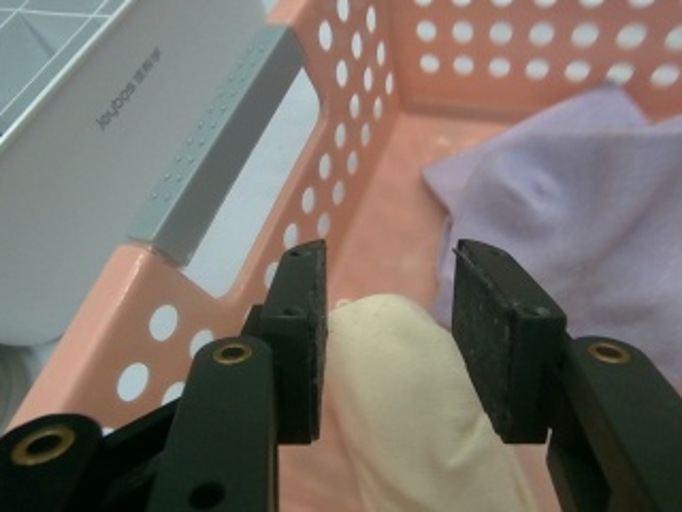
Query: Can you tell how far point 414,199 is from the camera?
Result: Looks like 19.4 centimetres.
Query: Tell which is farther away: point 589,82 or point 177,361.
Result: Looks like point 589,82.
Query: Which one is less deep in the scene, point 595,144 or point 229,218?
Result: Point 595,144, by the look of it.
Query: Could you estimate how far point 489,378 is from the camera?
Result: Close to 8.0 centimetres.
